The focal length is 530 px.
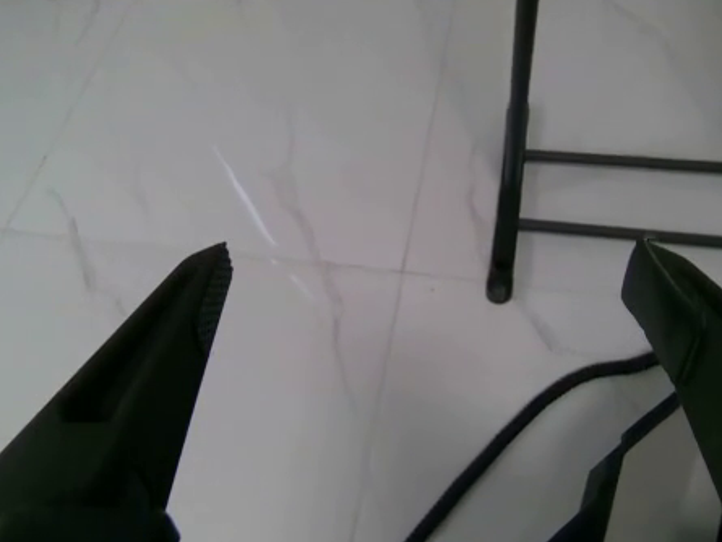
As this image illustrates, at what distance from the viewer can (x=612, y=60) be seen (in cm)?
99.0

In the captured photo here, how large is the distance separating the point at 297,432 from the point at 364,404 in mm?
106

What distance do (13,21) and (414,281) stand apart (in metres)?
1.230

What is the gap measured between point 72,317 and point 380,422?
0.568 metres

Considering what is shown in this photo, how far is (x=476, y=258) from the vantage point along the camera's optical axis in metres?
0.858

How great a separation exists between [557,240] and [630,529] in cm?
50.4

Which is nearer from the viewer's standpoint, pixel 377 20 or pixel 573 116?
pixel 573 116

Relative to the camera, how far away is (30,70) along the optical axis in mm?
1243

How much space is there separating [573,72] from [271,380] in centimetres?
79.7

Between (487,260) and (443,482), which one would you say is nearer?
(443,482)

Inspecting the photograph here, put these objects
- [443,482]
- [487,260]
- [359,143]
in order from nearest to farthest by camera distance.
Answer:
[443,482] → [487,260] → [359,143]

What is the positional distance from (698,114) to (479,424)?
678 mm

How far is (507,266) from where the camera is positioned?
0.809 meters

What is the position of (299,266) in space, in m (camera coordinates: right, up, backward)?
(-0.103, 0.007, -0.905)

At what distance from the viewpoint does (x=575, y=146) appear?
3.012 ft

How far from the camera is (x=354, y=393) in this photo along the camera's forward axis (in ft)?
2.618

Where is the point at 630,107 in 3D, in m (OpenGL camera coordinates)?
(0.493, 0.299, -0.936)

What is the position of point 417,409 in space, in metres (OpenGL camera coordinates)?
(0.085, -0.203, -0.771)

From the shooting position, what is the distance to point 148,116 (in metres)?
1.121

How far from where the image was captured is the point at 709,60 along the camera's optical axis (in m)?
0.951

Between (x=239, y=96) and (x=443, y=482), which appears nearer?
(x=443, y=482)

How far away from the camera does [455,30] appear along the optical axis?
3.589ft

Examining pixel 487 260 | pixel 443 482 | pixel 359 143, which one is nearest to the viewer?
pixel 443 482
